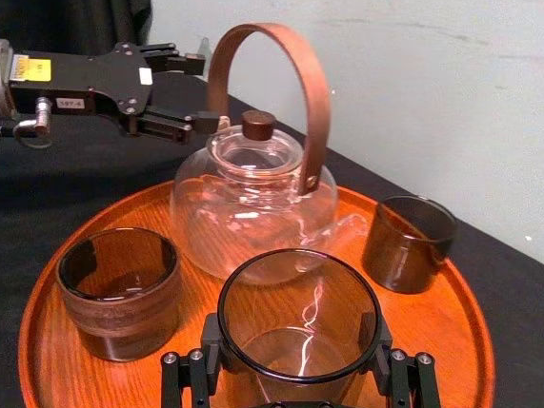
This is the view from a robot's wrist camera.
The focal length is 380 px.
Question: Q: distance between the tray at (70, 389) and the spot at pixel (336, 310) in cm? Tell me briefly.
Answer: Looks like 17.0 cm.

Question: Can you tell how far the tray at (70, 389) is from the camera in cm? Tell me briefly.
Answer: It's about 22.6 cm away.

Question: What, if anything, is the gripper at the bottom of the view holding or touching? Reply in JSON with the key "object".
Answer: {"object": "glass cup"}

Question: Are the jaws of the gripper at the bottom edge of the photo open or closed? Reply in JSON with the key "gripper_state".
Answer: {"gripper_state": "open"}

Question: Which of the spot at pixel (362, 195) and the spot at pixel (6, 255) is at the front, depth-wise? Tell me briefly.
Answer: That would be the spot at pixel (6, 255).

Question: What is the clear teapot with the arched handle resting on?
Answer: The clear teapot is resting on a round wooden tray.

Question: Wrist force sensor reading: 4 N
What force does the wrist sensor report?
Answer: The wrist sensor reports a force of 4 N.

